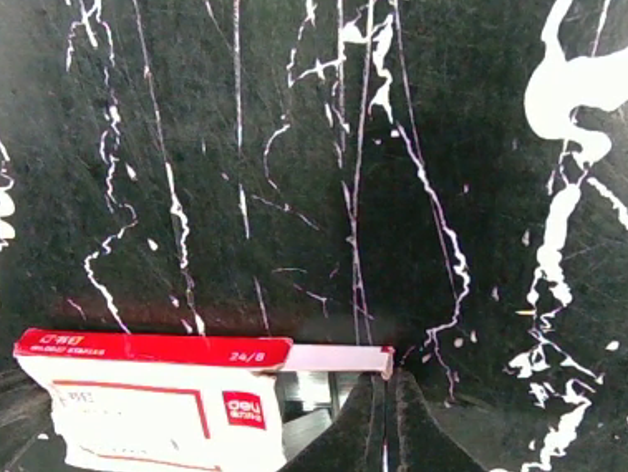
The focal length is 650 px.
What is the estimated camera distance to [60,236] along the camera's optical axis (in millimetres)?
153

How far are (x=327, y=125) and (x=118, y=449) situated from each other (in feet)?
0.335

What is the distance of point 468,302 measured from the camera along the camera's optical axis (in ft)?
0.427

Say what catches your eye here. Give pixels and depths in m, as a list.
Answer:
- box (163, 404): 0.155 m

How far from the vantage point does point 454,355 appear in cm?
13.8

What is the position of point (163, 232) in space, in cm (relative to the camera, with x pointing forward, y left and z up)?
(14.4, 3.2, 0.0)

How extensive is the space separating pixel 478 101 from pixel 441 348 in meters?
0.055

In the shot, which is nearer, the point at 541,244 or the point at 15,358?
the point at 541,244

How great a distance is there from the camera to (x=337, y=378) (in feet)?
0.479

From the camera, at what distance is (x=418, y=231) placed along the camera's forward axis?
125 mm

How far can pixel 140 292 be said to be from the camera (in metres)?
0.155

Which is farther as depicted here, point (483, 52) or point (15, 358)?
point (15, 358)

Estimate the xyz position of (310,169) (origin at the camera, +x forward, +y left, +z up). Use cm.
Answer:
(12.5, 0.0, 1.2)

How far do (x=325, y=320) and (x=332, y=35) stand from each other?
0.061m

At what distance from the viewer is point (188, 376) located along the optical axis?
0.489ft

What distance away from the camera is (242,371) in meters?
0.144

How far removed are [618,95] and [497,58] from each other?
2.0cm

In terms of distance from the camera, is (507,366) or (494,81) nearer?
(494,81)
